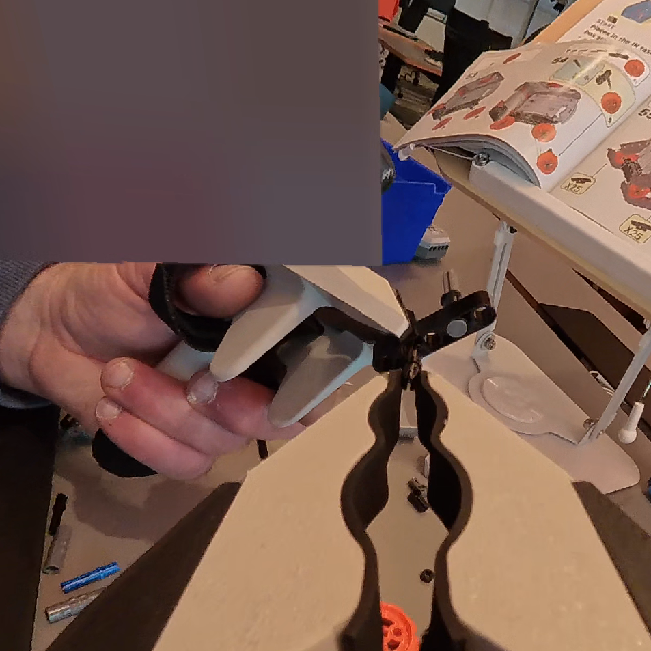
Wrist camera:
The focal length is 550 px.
Q: which of pixel (417,279) and pixel (365,482) does the camera see from farther away
A: Pixel (417,279) lies farther out.
Q: Find the depth of pixel (461,31). Roughly is fine.
A: Somewhere near 2.77 m.
Q: Estimate the camera's range to pixel (603,333). Roughly is fine.
A: Pixel (603,333) sits about 0.69 m away.
Q: So how far away from us is pixel (138,350) in this picture? Roughly is fine.
A: About 0.26 m from the camera.
